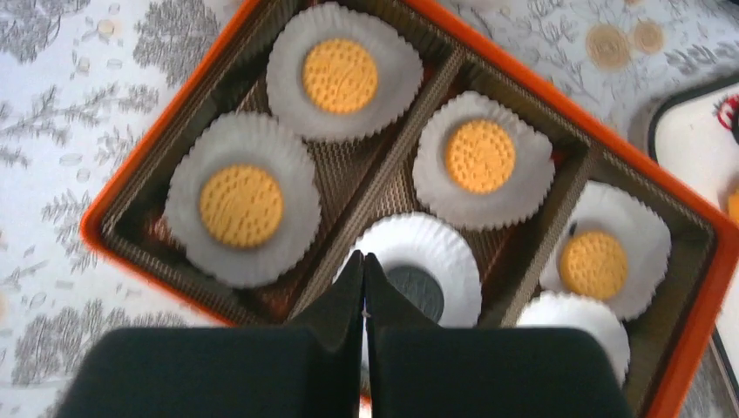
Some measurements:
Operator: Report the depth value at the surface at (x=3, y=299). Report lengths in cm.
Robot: 20.3
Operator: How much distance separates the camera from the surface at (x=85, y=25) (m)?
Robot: 0.222
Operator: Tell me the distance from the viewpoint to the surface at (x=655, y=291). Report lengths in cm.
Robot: 26.2
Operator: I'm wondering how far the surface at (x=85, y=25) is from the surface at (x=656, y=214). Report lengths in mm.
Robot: 391
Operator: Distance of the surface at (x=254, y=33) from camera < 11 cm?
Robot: no
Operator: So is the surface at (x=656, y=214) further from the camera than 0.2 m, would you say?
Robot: yes
